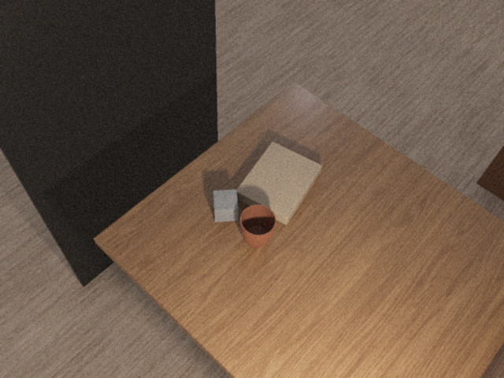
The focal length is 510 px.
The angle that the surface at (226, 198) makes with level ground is 0 degrees.
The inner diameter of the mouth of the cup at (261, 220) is 8cm.
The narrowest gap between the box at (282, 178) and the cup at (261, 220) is 3cm.
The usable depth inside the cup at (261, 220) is 8cm.
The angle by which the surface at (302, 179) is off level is 0 degrees.
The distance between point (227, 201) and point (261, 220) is 9cm.
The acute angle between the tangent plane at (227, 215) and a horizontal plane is 90 degrees.
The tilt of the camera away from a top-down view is 34 degrees.
